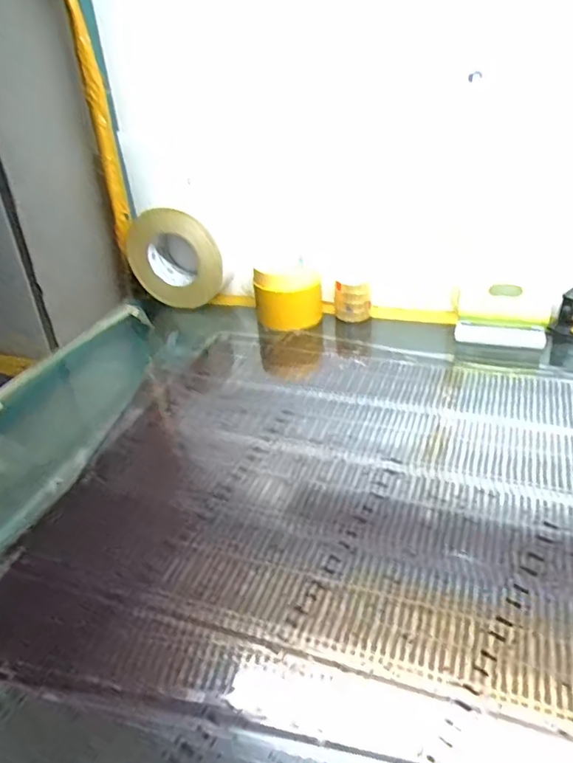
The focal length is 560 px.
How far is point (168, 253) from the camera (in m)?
0.741
